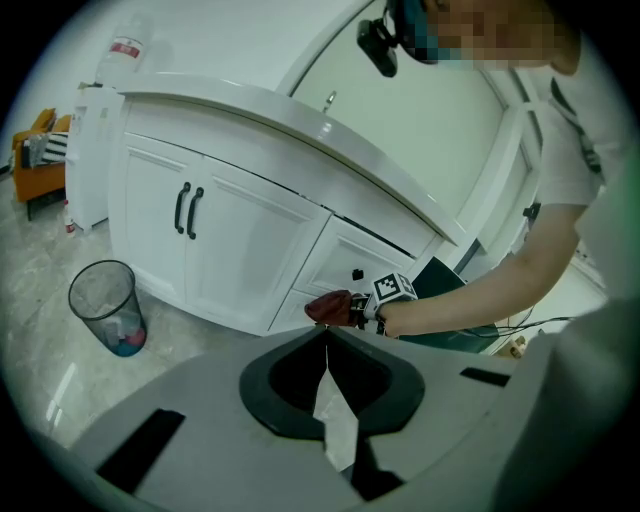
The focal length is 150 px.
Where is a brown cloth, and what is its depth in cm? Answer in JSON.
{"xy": [332, 308], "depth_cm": 39.2}
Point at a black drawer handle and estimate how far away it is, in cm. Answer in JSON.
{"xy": [198, 191], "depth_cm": 23.5}
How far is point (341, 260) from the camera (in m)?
0.357
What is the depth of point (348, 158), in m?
0.216
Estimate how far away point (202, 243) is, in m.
0.291
